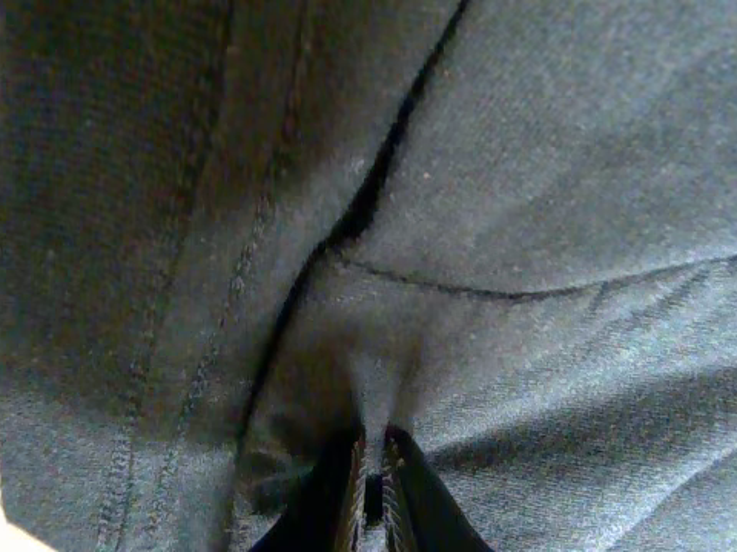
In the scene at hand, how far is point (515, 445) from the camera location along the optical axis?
0.11 metres

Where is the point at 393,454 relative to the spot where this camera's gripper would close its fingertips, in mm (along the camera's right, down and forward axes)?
(4, -2, -5)

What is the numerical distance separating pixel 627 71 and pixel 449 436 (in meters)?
0.07

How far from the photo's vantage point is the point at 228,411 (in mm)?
86

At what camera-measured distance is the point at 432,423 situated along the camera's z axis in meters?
0.10

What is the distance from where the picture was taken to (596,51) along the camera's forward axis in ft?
0.22

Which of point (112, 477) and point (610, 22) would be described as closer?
point (610, 22)

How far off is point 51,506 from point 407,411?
0.07 m

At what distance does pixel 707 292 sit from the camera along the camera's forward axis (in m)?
0.09

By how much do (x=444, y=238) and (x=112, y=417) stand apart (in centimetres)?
5.9

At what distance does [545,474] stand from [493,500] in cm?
1.3

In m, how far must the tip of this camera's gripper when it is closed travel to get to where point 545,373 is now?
0.04

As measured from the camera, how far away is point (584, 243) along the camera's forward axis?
0.08 m

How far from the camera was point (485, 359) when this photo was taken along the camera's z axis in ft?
0.29

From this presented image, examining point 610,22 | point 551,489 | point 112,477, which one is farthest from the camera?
point 551,489

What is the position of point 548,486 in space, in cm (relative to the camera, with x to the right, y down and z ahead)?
(4.1, 4.8, 11.3)

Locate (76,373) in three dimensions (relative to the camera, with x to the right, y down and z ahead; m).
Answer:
(-0.042, 0.014, 0.072)

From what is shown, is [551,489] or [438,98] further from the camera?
[551,489]

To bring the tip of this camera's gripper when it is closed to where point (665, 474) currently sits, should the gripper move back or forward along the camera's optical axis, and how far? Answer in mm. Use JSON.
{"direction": "forward", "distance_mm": 21}

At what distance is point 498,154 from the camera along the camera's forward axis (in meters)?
0.07

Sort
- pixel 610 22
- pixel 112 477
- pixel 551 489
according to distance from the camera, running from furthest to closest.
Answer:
pixel 551 489 → pixel 112 477 → pixel 610 22

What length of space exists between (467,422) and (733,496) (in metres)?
0.09

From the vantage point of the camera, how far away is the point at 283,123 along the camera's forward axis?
6.2 cm

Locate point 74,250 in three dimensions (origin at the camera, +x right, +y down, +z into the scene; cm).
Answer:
(-3.7, -0.3, 6.2)

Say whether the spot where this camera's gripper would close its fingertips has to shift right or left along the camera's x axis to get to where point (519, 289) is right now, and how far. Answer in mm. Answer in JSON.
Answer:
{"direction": "right", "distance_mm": 25}

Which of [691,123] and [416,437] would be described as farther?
[416,437]
